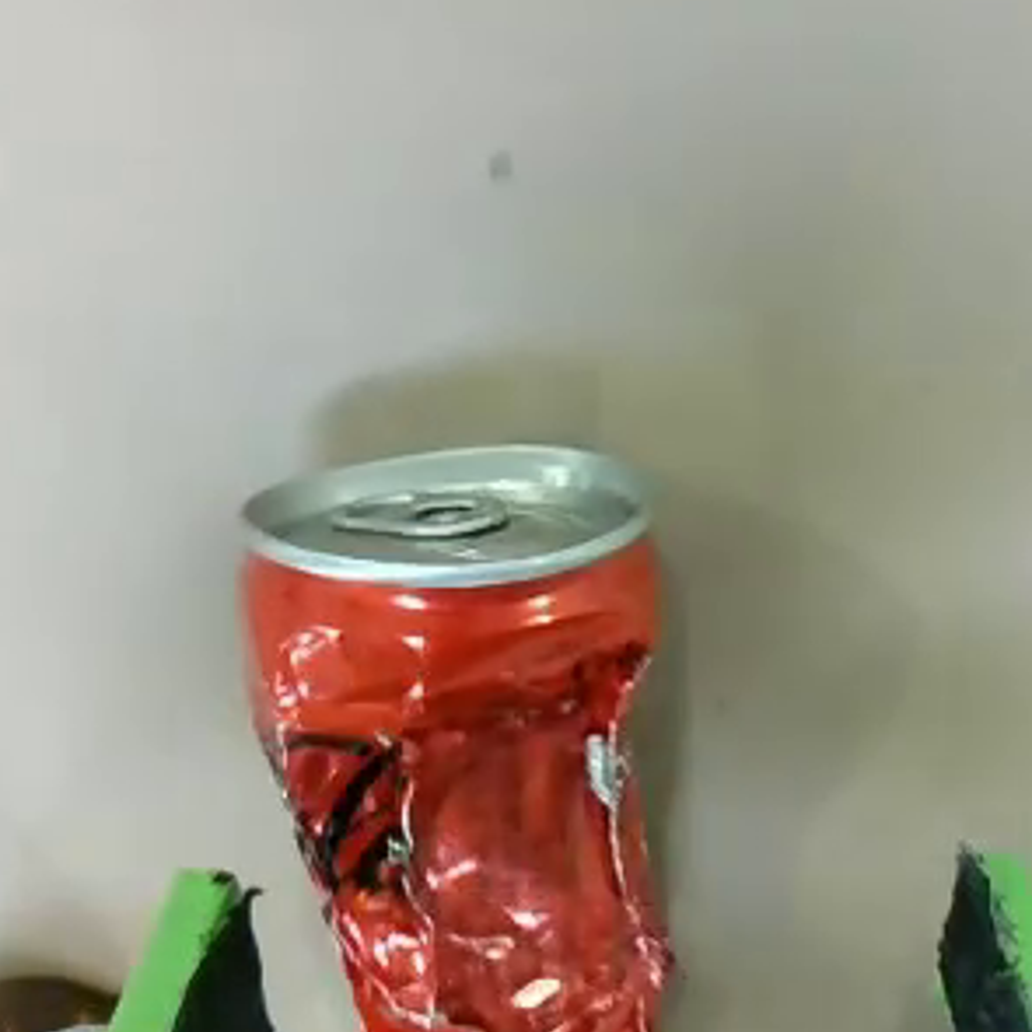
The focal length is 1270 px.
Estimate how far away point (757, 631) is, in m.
0.191
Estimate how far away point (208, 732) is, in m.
0.200
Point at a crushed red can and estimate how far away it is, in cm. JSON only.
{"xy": [449, 610], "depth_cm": 14.6}
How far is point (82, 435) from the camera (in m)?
0.184
